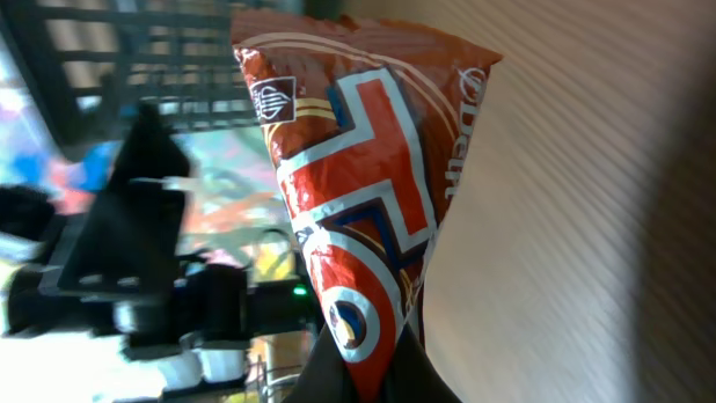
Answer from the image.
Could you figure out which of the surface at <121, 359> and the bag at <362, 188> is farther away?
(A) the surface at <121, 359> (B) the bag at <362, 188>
(A)
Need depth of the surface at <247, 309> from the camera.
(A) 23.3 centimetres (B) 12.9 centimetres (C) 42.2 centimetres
(C)
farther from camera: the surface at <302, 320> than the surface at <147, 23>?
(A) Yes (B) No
(A)
